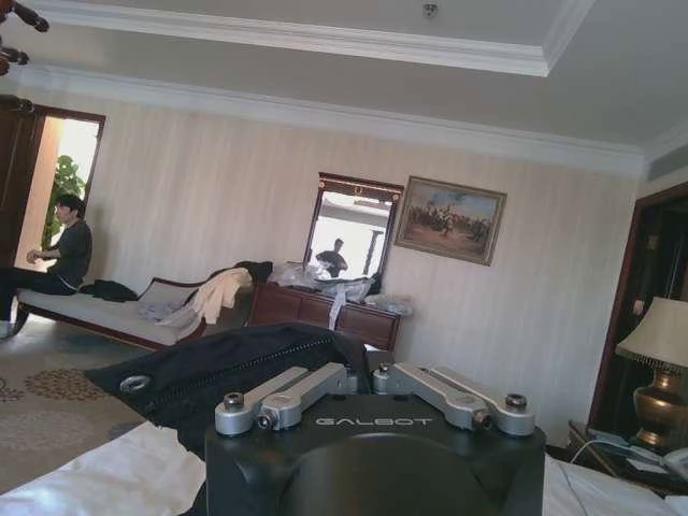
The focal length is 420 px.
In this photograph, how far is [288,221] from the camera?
384.9 cm

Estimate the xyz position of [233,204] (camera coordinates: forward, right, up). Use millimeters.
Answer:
(3964, -990, 526)

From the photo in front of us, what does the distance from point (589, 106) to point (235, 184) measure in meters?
2.92

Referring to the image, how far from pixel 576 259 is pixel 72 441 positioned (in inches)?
142.47

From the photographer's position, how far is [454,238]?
139.51 inches

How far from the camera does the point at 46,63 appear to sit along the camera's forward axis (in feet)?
14.04

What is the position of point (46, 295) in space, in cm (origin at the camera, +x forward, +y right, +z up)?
(347.9, -243.8, -28.9)

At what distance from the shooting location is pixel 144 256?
13.563ft

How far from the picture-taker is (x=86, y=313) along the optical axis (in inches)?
132.45

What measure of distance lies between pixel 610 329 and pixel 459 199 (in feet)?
5.08

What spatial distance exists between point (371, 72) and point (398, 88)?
0.913ft

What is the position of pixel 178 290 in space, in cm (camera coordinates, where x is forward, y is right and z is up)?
(390.2, -148.6, -28.1)

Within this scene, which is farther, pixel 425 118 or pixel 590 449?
pixel 425 118

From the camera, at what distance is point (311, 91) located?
11.708 ft

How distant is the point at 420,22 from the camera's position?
96.92 inches

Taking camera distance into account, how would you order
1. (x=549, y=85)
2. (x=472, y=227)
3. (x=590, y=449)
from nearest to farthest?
(x=590, y=449) < (x=549, y=85) < (x=472, y=227)

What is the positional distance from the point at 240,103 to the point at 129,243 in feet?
5.78

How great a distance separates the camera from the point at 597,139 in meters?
3.29

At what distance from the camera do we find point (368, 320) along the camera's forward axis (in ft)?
10.42

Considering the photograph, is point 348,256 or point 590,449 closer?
point 590,449

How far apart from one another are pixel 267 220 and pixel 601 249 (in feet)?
9.26

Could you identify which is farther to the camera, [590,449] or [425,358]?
[425,358]

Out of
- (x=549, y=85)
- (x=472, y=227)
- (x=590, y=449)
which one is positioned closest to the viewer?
(x=590, y=449)
